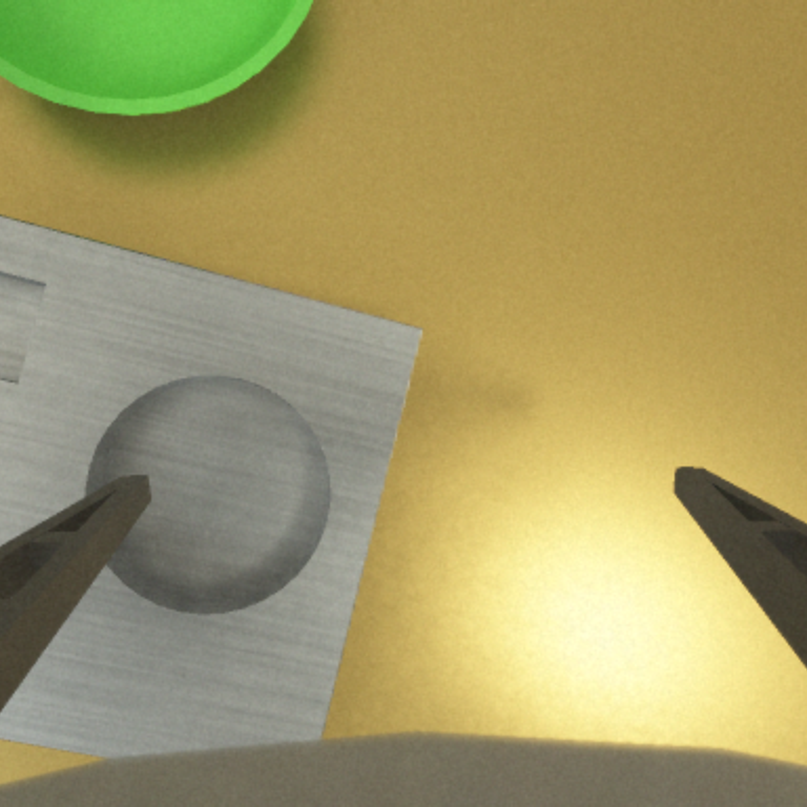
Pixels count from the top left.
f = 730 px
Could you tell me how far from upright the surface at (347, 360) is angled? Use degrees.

90

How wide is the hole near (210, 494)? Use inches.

2

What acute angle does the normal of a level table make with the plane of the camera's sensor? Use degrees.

83

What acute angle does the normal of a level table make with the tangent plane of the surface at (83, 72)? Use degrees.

52

